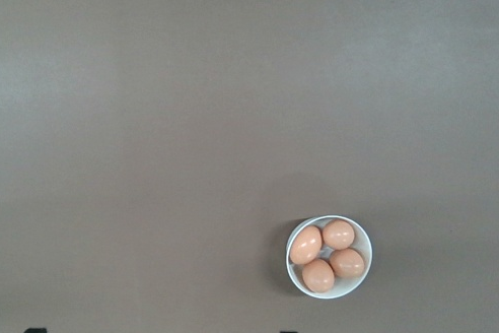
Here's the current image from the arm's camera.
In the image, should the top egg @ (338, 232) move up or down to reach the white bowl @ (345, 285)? Down.
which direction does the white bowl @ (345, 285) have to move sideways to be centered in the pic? Left.
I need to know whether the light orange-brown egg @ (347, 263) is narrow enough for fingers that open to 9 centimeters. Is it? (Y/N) Y.
